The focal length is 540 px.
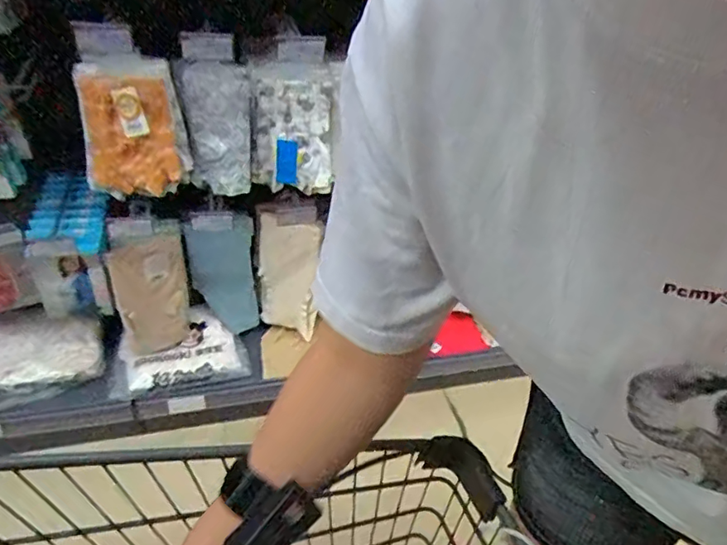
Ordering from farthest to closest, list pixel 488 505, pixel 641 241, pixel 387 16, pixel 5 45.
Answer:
pixel 5 45 → pixel 488 505 → pixel 387 16 → pixel 641 241

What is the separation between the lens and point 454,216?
0.272 meters

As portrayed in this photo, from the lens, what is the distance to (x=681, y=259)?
20.2cm

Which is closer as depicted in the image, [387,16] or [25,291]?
[387,16]

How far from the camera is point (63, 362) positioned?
1.237 meters

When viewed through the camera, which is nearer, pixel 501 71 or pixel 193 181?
pixel 501 71

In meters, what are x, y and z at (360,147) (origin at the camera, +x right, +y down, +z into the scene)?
(-0.002, -0.068, 0.292)

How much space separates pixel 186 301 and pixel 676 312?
3.874ft

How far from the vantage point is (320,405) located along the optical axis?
40.1 cm

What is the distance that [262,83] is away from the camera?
0.993 meters

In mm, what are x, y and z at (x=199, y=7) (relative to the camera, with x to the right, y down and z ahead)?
(-263, -426, 864)

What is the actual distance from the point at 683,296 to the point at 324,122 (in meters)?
0.901

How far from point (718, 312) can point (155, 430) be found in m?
1.296

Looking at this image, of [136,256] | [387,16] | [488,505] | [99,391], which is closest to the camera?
[387,16]

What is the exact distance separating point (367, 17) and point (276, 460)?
303 millimetres

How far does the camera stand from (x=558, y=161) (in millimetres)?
223

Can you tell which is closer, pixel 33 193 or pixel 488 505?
pixel 488 505

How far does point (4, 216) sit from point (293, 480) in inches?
38.22

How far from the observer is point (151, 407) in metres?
1.237

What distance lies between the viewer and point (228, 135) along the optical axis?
1021 mm

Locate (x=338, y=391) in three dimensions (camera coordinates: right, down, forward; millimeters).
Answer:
(-19, 88, 399)

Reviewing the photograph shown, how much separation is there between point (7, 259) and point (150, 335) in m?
0.329

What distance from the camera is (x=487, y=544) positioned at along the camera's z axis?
0.568 meters
